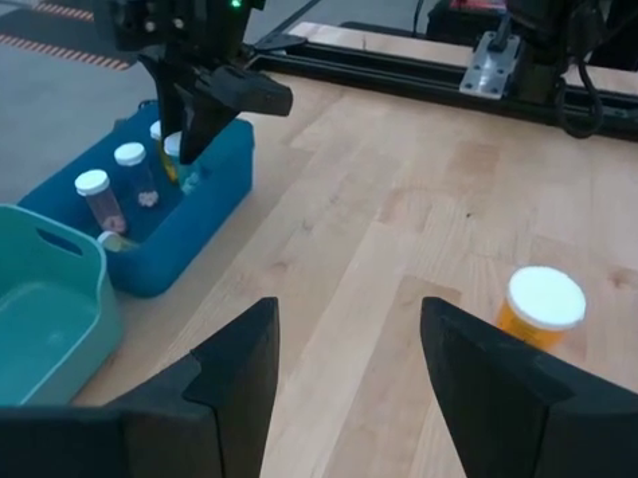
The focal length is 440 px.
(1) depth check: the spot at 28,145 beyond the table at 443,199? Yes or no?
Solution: yes
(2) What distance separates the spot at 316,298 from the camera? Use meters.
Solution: approx. 0.351 m
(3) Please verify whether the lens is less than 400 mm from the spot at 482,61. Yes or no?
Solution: no
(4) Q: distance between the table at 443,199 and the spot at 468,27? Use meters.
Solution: approx. 1.807 m
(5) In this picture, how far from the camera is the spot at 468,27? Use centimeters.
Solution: approx. 191.0 cm
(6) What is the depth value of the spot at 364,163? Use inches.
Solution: approx. 18.6 in
